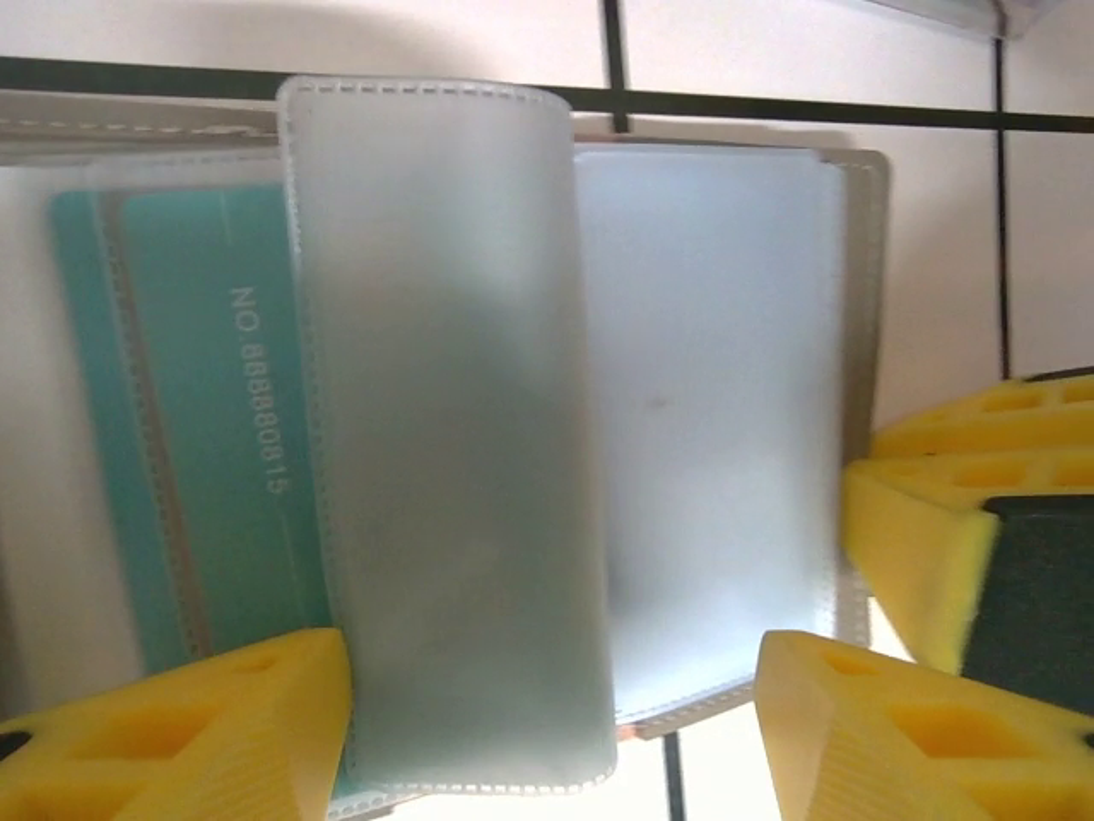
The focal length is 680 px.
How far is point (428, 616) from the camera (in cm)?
9.0
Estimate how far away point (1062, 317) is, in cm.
16.6
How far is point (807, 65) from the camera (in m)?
0.131
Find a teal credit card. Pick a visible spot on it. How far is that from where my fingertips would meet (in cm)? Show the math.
Where the fingertips would meet: at (553, 660), depth ≈ 9.4 cm
Teal credit card: at (176, 277), depth ≈ 8.6 cm
Forward = object depth − fingertip depth = 8.6 − 9.4 = -0.8 cm
Right of the fingertips ≈ -4.8 cm
Down from the fingertips ≈ -5.2 cm
Straight-line distance = √(forward² + right² + down²) = √((-0.8)² + (-4.8)² + (-5.2)²) = 7.1 cm
